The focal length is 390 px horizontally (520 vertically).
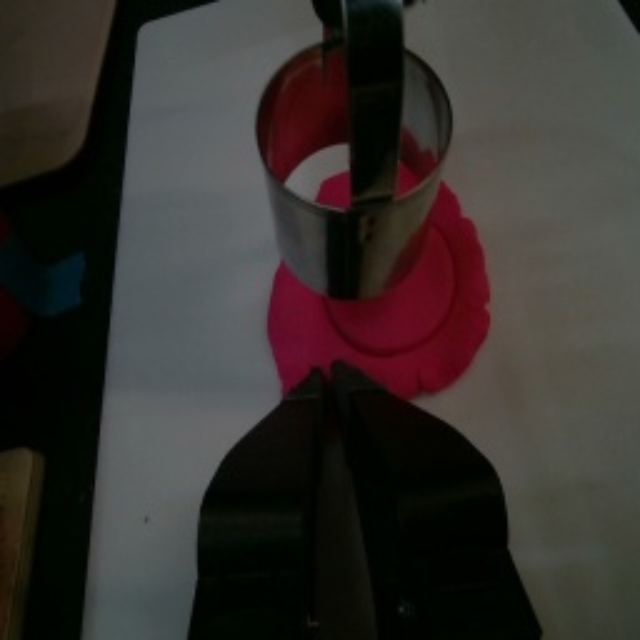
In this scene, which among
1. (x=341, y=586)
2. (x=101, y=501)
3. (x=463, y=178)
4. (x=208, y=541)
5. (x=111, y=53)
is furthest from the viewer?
(x=111, y=53)

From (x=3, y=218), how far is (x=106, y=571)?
0.117 m

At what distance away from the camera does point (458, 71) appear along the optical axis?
19.3 cm

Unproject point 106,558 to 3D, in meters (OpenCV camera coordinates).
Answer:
(-0.077, 0.064, 0.139)

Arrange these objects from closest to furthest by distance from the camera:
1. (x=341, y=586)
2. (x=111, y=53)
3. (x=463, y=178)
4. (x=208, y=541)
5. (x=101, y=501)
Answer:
(x=208, y=541)
(x=341, y=586)
(x=101, y=501)
(x=463, y=178)
(x=111, y=53)

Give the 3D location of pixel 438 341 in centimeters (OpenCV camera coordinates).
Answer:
(4.2, 0.5, 13.8)

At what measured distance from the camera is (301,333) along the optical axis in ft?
0.473

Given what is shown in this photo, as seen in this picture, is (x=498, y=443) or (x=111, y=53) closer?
(x=498, y=443)

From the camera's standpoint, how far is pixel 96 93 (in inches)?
8.53

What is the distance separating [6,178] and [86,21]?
0.100 meters

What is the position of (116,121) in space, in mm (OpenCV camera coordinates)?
(-114, -84, 216)

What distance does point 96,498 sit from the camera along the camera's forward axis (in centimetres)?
14.7

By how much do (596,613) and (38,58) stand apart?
1.139 feet

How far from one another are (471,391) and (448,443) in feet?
0.202

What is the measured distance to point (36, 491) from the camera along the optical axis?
146mm

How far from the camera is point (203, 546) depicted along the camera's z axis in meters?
0.070

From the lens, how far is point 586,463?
128mm

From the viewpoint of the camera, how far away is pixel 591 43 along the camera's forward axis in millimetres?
187

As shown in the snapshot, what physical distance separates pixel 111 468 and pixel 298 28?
0.633ft

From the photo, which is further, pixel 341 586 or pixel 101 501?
pixel 101 501

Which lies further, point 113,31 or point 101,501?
point 113,31

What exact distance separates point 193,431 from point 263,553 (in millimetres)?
89

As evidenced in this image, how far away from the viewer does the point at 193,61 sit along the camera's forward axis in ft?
0.729
